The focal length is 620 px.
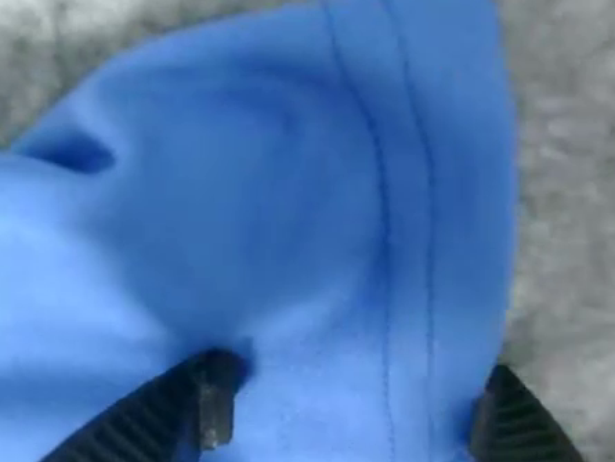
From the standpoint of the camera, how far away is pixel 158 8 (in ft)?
0.255

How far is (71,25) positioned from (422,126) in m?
0.047

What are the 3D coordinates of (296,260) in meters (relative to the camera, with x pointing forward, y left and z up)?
(0.097, 0.002, -0.005)

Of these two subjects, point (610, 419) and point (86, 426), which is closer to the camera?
point (86, 426)

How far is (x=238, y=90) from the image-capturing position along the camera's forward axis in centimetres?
8.2

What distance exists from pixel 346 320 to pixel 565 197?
39 mm

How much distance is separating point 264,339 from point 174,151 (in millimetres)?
37

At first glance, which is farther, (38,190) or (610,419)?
(610,419)

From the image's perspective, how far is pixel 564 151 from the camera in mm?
90

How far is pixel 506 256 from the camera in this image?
0.095m

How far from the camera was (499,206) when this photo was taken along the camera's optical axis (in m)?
0.091

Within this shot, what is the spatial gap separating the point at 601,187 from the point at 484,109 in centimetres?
2.4

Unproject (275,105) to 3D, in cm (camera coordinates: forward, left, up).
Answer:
(8.4, 0.4, 1.7)

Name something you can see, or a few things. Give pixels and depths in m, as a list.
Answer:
- blue shirt (267, 238): 0.094 m

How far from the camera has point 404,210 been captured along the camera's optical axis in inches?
3.62

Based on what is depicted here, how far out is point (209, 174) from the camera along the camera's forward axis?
8.7 cm

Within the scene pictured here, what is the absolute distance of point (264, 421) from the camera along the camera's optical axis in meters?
0.115
